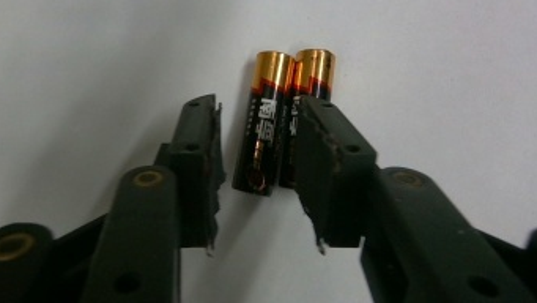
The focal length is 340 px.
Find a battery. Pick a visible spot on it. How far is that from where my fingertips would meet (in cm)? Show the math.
Where the fingertips would meet: pixel (254, 136), depth ~ 11.4 cm
Battery: pixel (268, 112), depth ~ 11.6 cm
Ahead = object depth - fingertip depth = 11.6 - 11.4 = 0.2 cm
Right of the fingertips ~ 0.5 cm
Down from the fingertips ~ -0.8 cm
Total distance = sqrt(ahead**2 + right**2 + down**2) = sqrt(0.2**2 + 0.5**2 + (-0.8)**2) = 1.0 cm
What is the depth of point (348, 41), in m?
0.134
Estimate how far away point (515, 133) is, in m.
0.132
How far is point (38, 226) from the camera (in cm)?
6.1
